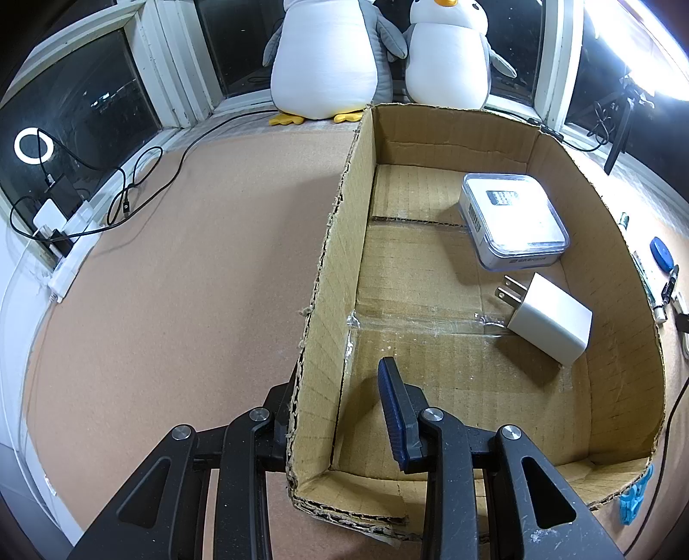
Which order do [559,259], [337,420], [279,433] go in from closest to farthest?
[279,433], [337,420], [559,259]

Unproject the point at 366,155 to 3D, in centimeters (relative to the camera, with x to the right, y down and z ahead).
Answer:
(1.5, -10.0, 17.5)

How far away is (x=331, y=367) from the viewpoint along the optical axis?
0.11 meters

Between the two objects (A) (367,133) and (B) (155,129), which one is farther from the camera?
(B) (155,129)

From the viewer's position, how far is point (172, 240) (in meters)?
0.22

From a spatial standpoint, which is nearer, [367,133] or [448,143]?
[367,133]

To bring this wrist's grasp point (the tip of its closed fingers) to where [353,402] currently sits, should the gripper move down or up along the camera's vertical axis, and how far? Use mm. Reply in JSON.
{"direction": "down", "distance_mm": 20}

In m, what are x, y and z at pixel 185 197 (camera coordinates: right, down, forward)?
(-0.188, -0.112, 0.255)

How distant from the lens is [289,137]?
11.63 inches

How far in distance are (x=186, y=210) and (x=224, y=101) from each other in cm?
40.4

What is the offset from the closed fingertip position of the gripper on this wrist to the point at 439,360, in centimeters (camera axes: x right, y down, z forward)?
(5.0, 0.1, 0.1)

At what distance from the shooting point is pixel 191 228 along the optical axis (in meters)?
0.22

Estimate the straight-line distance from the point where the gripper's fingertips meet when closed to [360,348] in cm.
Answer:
1.3

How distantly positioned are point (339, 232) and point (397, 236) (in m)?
0.07

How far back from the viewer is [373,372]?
13.2 centimetres

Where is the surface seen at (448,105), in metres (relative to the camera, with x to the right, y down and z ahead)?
(0.141, -0.258, 0.277)

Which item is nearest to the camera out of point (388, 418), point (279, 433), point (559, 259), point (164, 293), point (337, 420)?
point (279, 433)

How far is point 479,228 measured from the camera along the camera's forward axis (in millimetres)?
152

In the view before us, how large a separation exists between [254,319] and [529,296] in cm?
16.3

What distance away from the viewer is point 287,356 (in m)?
0.15

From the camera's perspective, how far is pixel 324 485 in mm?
80

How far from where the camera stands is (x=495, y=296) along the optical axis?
0.484 ft

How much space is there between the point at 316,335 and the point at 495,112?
484mm

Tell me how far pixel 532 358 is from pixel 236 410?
17.4cm

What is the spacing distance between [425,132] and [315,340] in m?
0.21

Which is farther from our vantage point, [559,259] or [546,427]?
[559,259]

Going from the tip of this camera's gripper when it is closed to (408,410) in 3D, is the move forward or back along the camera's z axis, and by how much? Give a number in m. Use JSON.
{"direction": "back", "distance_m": 0.047}
